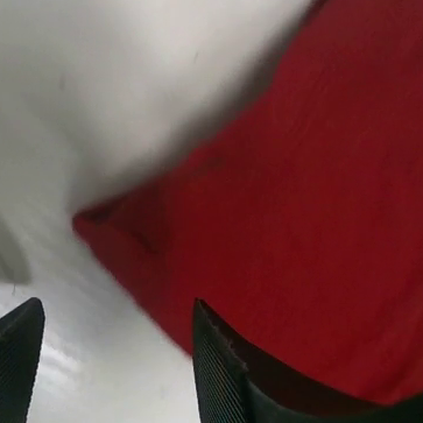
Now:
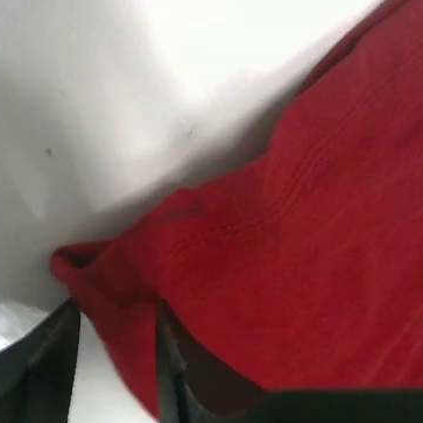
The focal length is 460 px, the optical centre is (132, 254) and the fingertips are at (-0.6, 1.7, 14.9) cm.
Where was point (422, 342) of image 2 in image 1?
out of view
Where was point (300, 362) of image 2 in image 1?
[340, 304]
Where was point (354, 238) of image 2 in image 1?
[377, 169]
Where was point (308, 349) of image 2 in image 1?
[346, 288]
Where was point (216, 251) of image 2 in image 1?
[234, 190]
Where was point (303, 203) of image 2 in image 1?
[317, 134]
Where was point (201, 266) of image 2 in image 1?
[220, 206]
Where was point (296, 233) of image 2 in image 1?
[313, 170]
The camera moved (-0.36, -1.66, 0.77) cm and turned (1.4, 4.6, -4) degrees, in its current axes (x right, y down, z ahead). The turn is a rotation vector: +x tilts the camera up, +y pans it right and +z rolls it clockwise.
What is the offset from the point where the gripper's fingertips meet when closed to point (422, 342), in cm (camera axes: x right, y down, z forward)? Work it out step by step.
In image 1: out of view, so can't triangulate
Estimated depth ≈ 26.1 cm
Right of the camera ≈ 16.7 cm
Down from the camera ≈ 5.0 cm
From the fingertips = (right, down, depth) − fingertips = (16.7, 5.0, 26.1) − (-0.6, 1.7, 14.9) = (17.3, 3.3, 11.2) cm
Between the fingers? no
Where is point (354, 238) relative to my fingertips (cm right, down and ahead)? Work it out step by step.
In image 1: (377, 169)
Lens distortion: small
With the camera's turn undone = (377, 169) rotated by (-1.4, -4.6, 4) degrees = (335, 199)
Parallax in y = 199 − 238 = -39 px
Pixels from centre = 199 − 254 = -55 px
Depth = (focal length × move down − pixels from centre × move ahead) / parallax = (460 × (-1.66) − (-55) × 0.77) / (-39) = (-763.6 − (-42.35)) / (-39) = -721.25 / (-39) = 18.5 cm
Right of the camera = (x − centre x) × depth / focal length = (354 − 132) × 18.5 / 460 = 8.9 cm
Down from the camera = (y − centre y) × depth / focal length = (238 − 254) × 18.5 / 460 = -0.6 cm
From the fingertips = (right, down, depth) − fingertips = (8.9, -0.6, 18.5) − (-0.6, 1.7, 14.9) = (9.5, -2.3, 3.6) cm
Between the fingers? no
